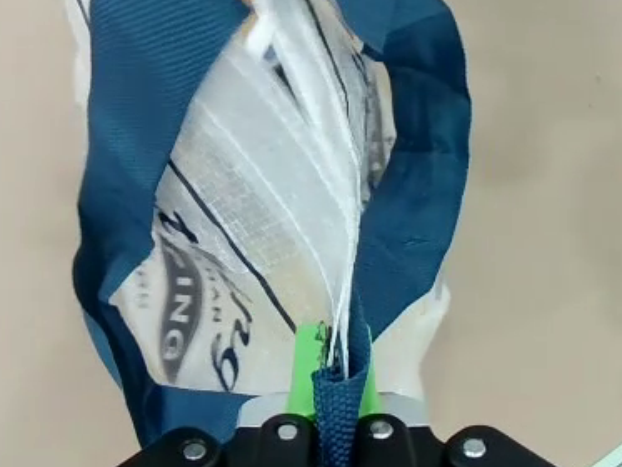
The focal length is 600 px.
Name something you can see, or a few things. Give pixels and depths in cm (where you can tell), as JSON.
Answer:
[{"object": "navy handle strap", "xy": [334, 432], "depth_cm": 11.4}, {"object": "bag", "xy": [267, 192]}]

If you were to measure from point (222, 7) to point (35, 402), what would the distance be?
36.6cm

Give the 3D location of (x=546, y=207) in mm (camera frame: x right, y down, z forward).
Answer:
(177, -19, 432)

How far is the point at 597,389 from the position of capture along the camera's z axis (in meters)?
0.447

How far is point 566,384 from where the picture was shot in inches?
17.41

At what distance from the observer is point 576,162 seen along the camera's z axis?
1.425ft

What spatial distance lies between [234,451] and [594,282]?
0.409 metres

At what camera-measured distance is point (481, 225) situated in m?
0.424

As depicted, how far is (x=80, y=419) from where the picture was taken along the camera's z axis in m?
0.388

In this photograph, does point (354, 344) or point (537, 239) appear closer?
point (354, 344)

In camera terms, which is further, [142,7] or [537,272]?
[537,272]

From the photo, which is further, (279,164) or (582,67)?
(582,67)

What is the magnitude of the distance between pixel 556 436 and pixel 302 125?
42.6cm

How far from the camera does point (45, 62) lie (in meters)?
0.372

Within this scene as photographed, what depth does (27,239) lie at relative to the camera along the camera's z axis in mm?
377

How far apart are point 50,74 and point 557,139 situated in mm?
370

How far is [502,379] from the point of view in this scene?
43.3cm

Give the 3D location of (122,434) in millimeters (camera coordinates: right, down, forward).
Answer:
(-132, 140, 393)
